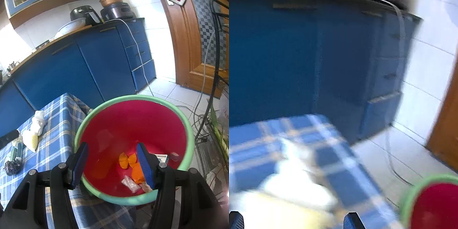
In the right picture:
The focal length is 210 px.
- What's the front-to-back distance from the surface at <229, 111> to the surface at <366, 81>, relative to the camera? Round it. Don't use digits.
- forty-nine centimetres
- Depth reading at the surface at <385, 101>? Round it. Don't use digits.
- one hundred twenty-five centimetres
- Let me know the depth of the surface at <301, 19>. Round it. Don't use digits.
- fifty-eight centimetres
